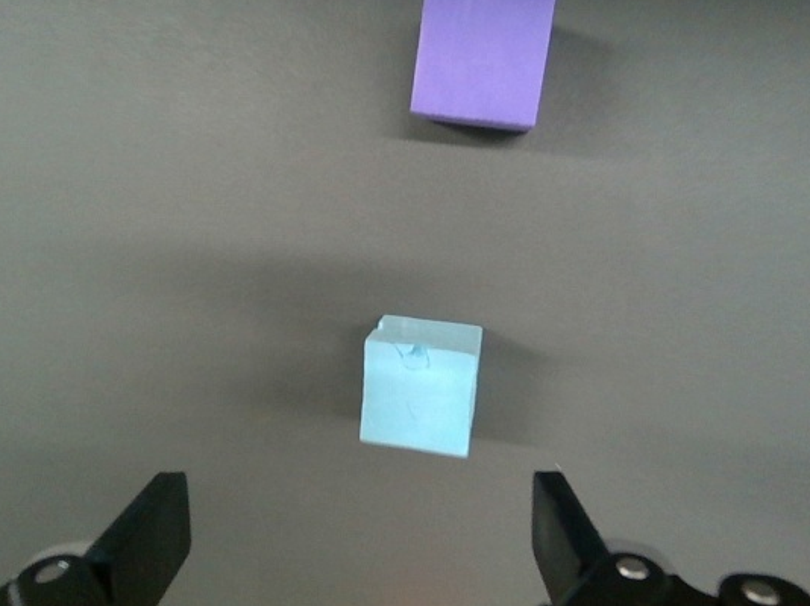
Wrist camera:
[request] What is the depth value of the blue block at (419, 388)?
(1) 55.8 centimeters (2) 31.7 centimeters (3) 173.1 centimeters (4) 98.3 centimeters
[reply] 2
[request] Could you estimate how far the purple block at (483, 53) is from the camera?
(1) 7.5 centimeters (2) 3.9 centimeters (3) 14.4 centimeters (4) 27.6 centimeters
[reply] 4
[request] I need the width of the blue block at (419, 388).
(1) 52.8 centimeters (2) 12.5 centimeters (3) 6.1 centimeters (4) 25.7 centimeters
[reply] 3
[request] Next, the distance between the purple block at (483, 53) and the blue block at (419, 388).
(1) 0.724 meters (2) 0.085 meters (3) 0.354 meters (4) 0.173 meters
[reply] 4
